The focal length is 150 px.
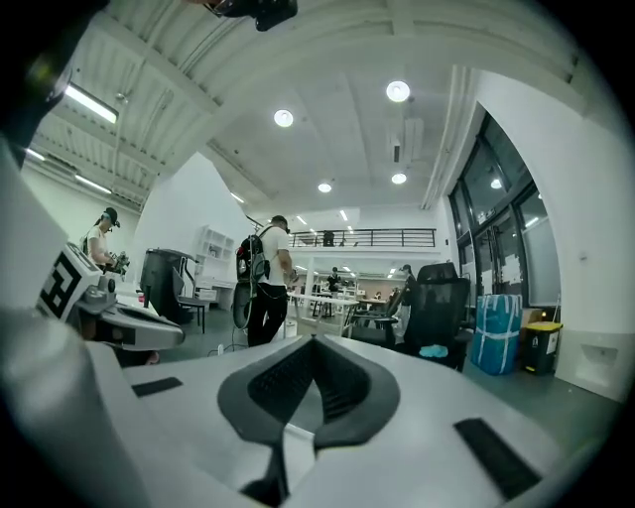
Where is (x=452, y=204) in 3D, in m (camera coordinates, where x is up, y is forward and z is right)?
(1.789, 3.710, 4.351)

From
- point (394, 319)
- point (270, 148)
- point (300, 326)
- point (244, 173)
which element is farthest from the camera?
point (244, 173)

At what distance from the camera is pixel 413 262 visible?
16.702ft

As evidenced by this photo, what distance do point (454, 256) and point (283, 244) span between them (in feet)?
15.916

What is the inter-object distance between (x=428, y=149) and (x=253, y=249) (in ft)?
17.064

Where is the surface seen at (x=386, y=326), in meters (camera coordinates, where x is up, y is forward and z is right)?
(-0.538, 1.082, 0.545)

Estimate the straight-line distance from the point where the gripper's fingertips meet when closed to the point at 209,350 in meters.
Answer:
1.851

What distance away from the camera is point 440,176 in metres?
3.449

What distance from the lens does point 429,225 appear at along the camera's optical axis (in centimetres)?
491.9

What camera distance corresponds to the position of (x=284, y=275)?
4.557 ft

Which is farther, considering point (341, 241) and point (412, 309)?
point (341, 241)

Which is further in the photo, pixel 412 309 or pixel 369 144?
pixel 369 144

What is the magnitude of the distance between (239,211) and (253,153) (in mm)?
2578

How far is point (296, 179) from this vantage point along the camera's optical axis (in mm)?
5676

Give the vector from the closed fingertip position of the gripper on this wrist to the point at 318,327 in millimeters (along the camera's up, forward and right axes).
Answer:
(-785, 1642, 12)

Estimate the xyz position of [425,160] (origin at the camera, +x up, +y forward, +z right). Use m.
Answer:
(3.084, 3.523, 3.288)

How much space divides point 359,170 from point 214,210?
15.914 ft

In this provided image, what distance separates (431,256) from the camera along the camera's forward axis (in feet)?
14.825

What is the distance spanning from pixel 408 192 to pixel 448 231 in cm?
228.2

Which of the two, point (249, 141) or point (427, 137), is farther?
point (249, 141)

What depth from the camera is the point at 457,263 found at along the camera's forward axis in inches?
135.18

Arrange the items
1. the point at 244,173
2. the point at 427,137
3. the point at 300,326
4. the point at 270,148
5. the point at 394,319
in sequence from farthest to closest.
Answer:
1. the point at 244,173
2. the point at 270,148
3. the point at 427,137
4. the point at 300,326
5. the point at 394,319

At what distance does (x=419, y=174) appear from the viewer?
4098 millimetres

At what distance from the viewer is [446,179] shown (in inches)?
128.80

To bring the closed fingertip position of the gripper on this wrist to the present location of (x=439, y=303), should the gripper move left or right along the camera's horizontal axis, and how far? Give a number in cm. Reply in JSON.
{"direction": "right", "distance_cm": 94.1}

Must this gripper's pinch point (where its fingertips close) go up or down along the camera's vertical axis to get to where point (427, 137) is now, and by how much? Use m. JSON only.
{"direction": "up", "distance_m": 3.372}

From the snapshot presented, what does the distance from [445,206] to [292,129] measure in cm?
540.9
